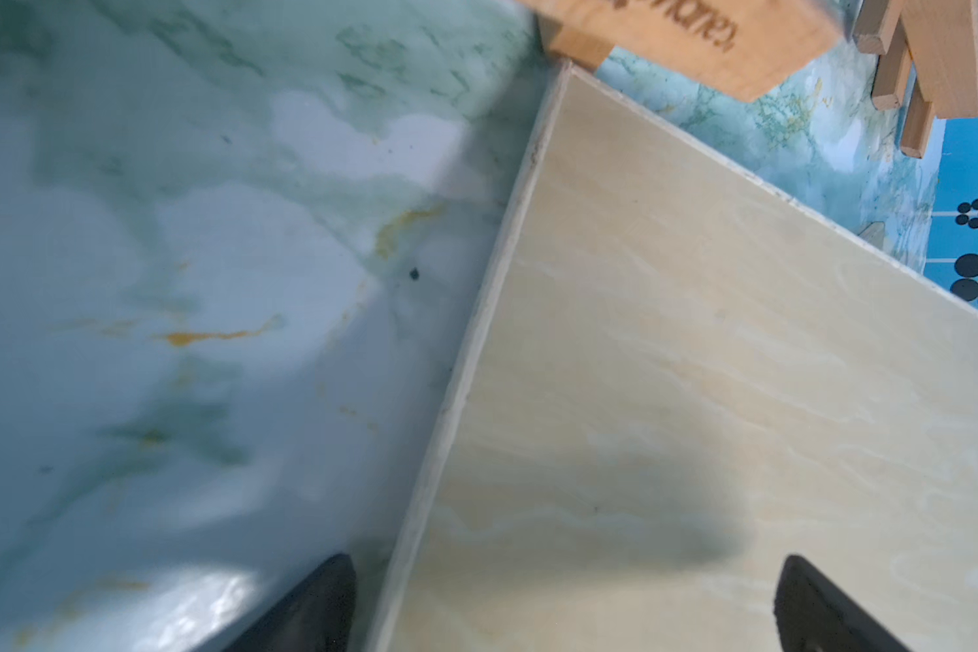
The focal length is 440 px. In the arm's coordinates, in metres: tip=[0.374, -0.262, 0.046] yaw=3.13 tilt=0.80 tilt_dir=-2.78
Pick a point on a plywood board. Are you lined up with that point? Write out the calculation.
Plywood board: pixel (728, 397)
Where the gripper would land, going straight down: (479, 519)
Gap right in the image: about 0.067 m
Gap up in the image: about 0.024 m
Image right, in the arm's axes = (cos(yaw), sin(yaw)) = (cos(3.13), sin(3.13)) = (-1.000, 0.012)
Image up, in the arm's axes = (-sin(yaw), cos(yaw)) = (-0.012, -1.000)
Move = gap right * image right + gap up * image up = 0.067 * (-1.000, 0.012) + 0.024 * (-0.012, -1.000) = (-0.067, -0.023) m
Goal = tip + move = (0.374, -0.262) + (-0.067, -0.023) = (0.307, -0.285) m
Length of the move = sqrt((-0.067)^2 + (-0.023)^2) = 0.071 m
Lined up (within 0.02 m)? 0.071 >= 0.02, so no
